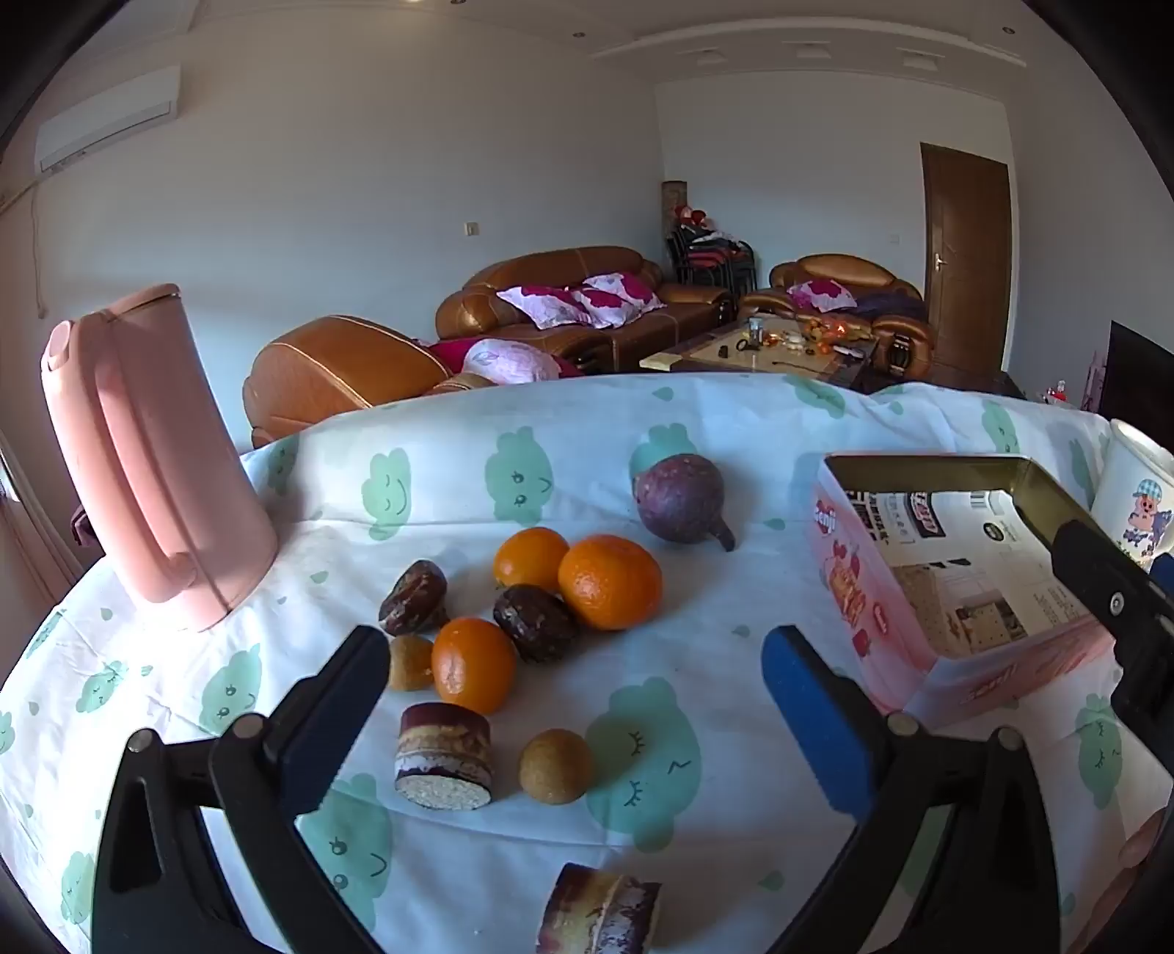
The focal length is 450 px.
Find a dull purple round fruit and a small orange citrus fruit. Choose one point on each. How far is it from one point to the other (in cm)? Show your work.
Dull purple round fruit: pixel (679, 494), depth ~ 22.4 cm
Small orange citrus fruit: pixel (609, 577), depth ~ 18.6 cm
Offset across the image ~ 5.2 cm
Depth offset = 22.4 - 18.6 = 3.8 cm
Distance = sqrt(offset across the image**2 + depth offset**2) = sqrt(5.2**2 + 3.8**2) = 6.4 cm
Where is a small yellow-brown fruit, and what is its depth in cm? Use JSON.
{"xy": [556, 770], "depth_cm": 12.8}
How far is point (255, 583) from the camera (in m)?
0.25
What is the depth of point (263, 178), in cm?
134.2
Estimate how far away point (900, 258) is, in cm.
273.5
